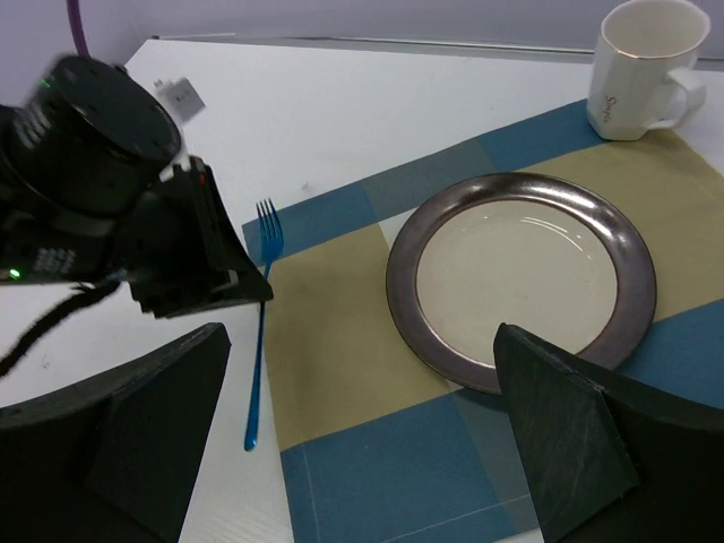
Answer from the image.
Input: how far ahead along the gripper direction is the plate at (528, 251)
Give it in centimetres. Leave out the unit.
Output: 20.4
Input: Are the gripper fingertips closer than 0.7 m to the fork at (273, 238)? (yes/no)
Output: Yes
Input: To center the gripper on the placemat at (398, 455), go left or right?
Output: right
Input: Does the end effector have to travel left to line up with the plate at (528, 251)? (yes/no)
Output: No
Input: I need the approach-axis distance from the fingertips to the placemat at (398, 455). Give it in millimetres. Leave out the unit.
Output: 41
